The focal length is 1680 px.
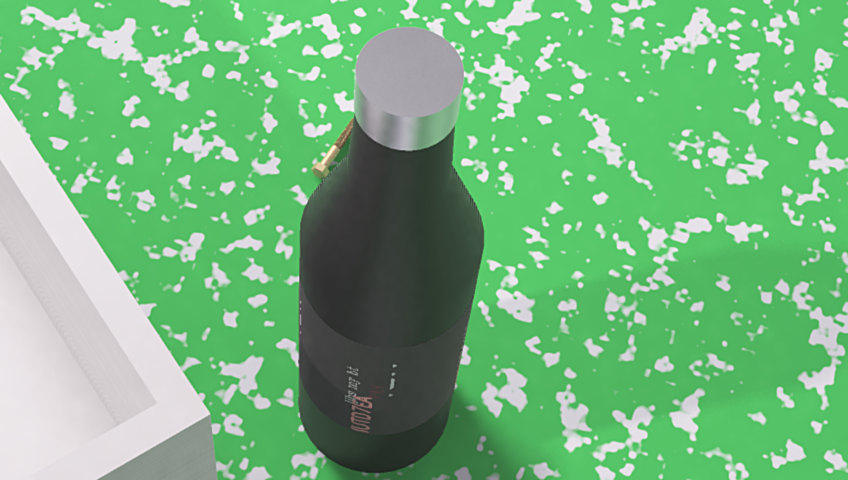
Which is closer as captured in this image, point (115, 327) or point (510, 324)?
point (115, 327)

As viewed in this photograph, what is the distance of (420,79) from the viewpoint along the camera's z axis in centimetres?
46.1

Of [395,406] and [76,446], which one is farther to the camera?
[76,446]

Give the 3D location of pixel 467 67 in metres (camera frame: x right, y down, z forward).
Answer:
(0.019, -0.076, 0.744)

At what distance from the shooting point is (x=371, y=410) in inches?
23.45

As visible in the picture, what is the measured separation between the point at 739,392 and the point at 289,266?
19.0cm

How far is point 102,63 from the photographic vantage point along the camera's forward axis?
73.2 cm

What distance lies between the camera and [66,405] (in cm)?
65.2

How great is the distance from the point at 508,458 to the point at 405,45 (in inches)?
9.42

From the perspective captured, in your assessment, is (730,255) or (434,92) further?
(730,255)

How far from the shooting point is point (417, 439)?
2.071 ft

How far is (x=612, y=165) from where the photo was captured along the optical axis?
72.5cm

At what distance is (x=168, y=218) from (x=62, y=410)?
95 millimetres

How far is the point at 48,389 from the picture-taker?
0.655 m

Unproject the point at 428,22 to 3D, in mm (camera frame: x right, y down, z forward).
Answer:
(2, -97, 754)

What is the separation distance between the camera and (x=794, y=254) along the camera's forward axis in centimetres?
71.0

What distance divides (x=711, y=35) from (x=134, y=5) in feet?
0.851
